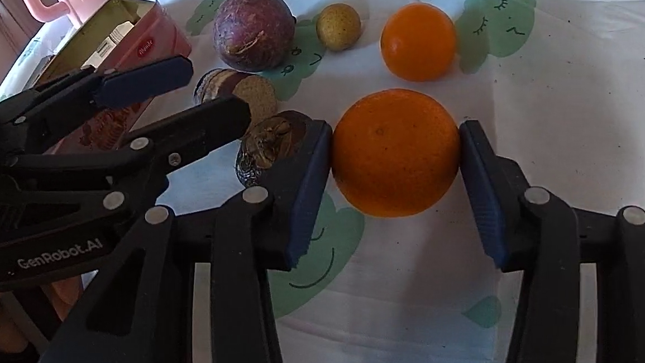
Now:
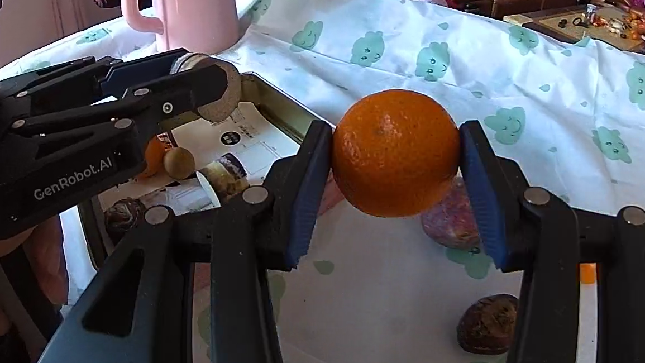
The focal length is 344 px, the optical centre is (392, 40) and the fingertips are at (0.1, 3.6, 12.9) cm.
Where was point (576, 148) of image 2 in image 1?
out of view
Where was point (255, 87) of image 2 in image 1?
[122, 6]
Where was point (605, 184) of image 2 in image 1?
out of view
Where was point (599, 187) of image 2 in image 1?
out of view
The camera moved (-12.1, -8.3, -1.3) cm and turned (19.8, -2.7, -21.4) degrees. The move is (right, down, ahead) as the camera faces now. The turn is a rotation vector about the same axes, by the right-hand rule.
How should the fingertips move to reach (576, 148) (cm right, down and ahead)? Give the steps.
In image 1: out of view, so can't triangulate
Depth: about 28.4 cm
Right of the camera: about 17.6 cm
Down from the camera: about 10.3 cm
From the fingertips = (right, down, depth) - fingertips = (17.6, 10.3, 28.4) - (0.1, 3.6, 12.9) = (17.5, 6.7, 15.5) cm
Is that point where the fingertips would close? no
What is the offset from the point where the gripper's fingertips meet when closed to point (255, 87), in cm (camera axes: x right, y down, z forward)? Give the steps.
In image 1: (122, 6)
Lens distortion: too large to triangulate
Depth: about 31.7 cm
Right of the camera: about -13.5 cm
Down from the camera: about 4.6 cm
From the fingertips = (right, down, depth) - fingertips = (-13.5, 4.6, 31.7) - (0.1, 3.6, 12.9) = (-13.6, 1.0, 18.8) cm
Is that point where the fingertips would close? no
